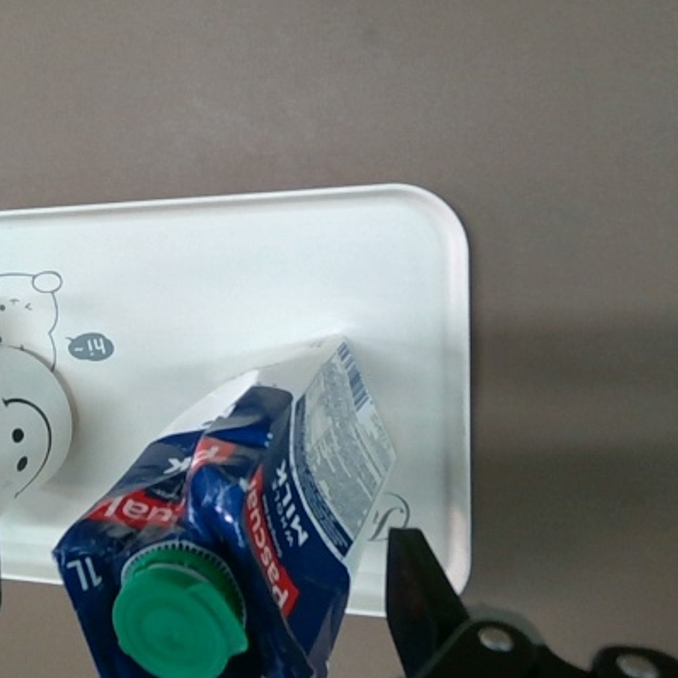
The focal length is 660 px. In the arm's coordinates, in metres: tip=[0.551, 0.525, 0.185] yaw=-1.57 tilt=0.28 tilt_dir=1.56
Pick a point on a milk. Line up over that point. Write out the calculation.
Milk: at (247, 540)
Where the gripper would land: (199, 544)
Error right in the picture ≈ 0.013 m
Error up in the picture ≈ 0.004 m
Picture right, in the arm's axes = (cos(yaw), sin(yaw)) = (cos(-1.57), sin(-1.57)) = (0.001, -1.000)
Picture up, in the arm's axes = (-sin(yaw), cos(yaw)) = (1.000, 0.001)
Move = error right × picture right + error up × picture up = 0.013 × (0.001, -1.000) + 0.004 × (1.000, 0.001) = (0.004, -0.013) m
New position = tip + move = (0.551, 0.525) + (0.004, -0.013) = (0.555, 0.512) m
Length of the move = √(0.004² + (-0.013)²) = 0.014 m
Lined up to begin with (within 0.02 m)? 0.014 < 0.02, so yes
